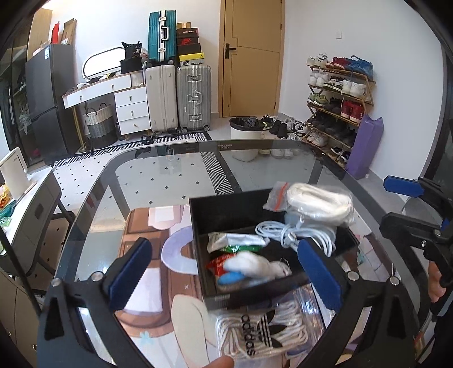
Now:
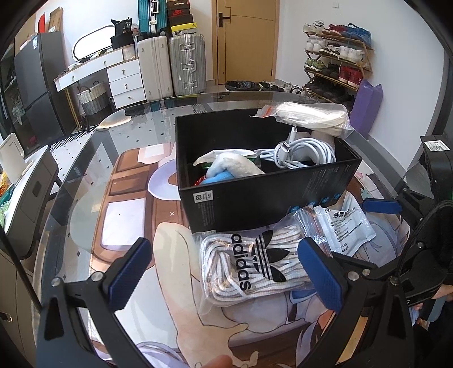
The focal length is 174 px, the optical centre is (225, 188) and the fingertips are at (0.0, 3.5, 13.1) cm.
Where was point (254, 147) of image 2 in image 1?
[262, 219]
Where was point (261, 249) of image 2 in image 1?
[265, 324]
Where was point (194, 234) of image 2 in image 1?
[208, 310]
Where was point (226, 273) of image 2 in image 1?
[236, 344]
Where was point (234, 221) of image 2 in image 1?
[243, 302]
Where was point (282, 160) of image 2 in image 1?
[288, 243]
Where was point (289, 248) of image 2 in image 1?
[288, 322]
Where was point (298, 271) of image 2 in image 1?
[293, 339]
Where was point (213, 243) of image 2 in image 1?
[226, 322]
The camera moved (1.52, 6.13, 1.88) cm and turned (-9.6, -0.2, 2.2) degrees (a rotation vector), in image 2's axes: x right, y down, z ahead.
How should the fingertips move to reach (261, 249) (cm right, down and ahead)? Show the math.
In image 1: (265, 324)
Lens distortion: too large to triangulate
Depth ≈ 12.8 cm
Right of the camera ≈ 2.8 cm
Down from the camera ≈ 4.8 cm
From the fingertips = (right, down, depth) - fingertips = (2.8, 4.8, 12.8) - (0.0, 3.5, 13.1) = (2.8, 1.3, -0.3) cm
Between the fingers? maybe
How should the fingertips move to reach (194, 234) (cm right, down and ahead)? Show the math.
In image 1: (208, 310)
Lens distortion: too large to triangulate
Depth ≈ 15.1 cm
Right of the camera ≈ -2.8 cm
Down from the camera ≈ 4.2 cm
From the fingertips = (right, down, depth) - fingertips = (-2.8, 4.2, 15.1) - (0.0, 3.5, 13.1) = (-2.8, 0.7, 2.0) cm
Between the fingers? no
